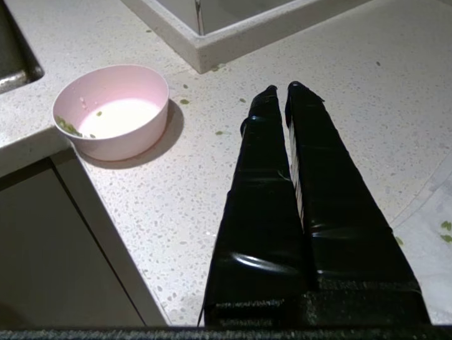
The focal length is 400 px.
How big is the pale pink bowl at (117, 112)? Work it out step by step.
Real size ≈ 12.2 cm
Opposite edges: (52, 112), (166, 112)
Size in pixels = 166 - 52 = 114 px
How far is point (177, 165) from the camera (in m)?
0.414
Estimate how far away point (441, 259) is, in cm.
33.0
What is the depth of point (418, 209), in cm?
36.7
